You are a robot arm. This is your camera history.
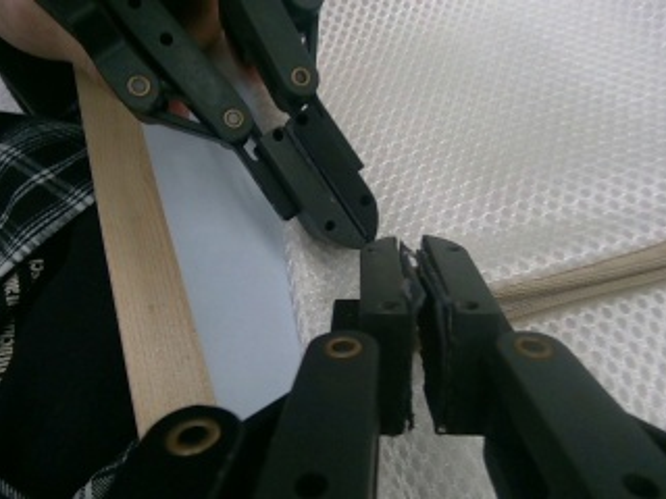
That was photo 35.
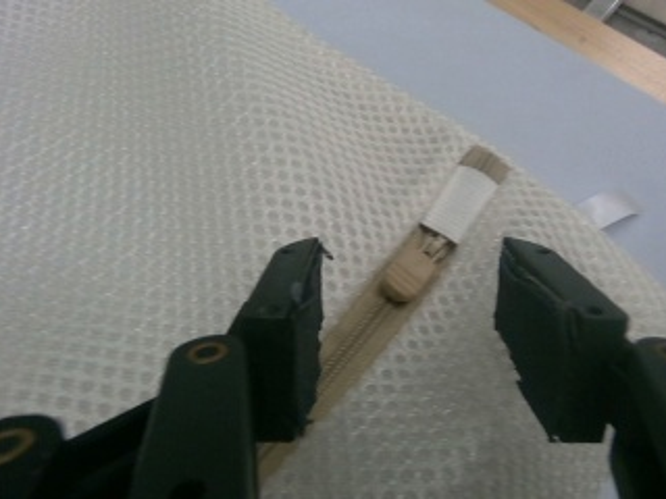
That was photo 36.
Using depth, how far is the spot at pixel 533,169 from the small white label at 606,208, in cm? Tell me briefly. About 2.6 cm.
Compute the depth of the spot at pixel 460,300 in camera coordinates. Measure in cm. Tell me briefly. Close to 10.0 cm.
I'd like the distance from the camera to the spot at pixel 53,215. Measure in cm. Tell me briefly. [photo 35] It's 21.3 cm away.
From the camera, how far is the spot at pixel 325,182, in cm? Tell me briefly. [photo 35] About 12.9 cm from the camera.
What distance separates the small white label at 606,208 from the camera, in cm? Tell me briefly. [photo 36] The small white label at 606,208 sits about 13.9 cm away.
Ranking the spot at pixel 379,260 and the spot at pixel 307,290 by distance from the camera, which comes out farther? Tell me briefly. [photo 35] The spot at pixel 307,290 is deeper.
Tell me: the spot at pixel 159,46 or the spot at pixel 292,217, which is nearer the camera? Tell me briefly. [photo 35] The spot at pixel 159,46 is closer.
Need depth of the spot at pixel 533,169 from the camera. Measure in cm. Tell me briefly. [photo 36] I'd estimate 14.6 cm.
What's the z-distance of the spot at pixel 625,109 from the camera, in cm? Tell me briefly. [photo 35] The spot at pixel 625,109 sits about 13.5 cm away.
